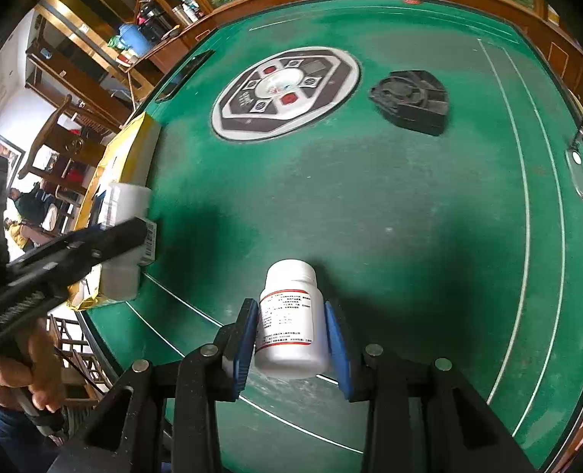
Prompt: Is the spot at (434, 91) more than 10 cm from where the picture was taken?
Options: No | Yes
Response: Yes

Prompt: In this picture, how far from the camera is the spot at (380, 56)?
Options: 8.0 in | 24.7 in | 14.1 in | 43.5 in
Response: 8.0 in

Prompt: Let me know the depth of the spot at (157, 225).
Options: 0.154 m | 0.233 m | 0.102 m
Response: 0.233 m

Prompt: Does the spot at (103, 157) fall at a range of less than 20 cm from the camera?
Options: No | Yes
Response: No

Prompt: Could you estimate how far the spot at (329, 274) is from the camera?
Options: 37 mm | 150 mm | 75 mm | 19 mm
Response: 150 mm

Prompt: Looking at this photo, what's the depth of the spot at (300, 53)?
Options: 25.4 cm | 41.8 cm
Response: 25.4 cm

